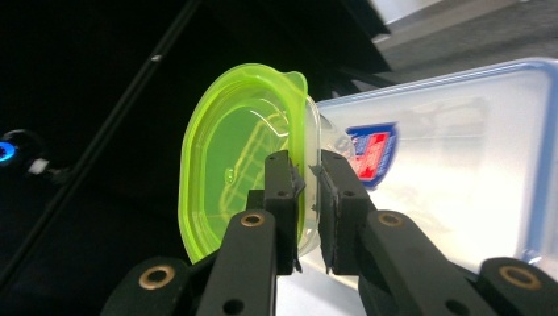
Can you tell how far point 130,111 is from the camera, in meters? 1.079 m
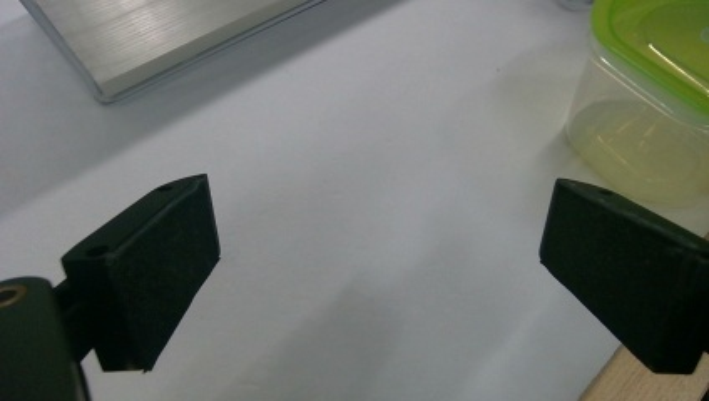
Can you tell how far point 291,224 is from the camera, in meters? 0.165 m
